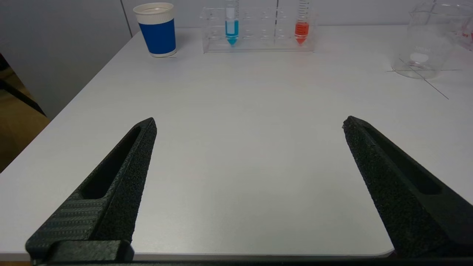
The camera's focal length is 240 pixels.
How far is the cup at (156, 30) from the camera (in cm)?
47.3
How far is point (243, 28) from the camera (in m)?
0.53
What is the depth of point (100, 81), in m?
0.44
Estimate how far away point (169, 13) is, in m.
0.46
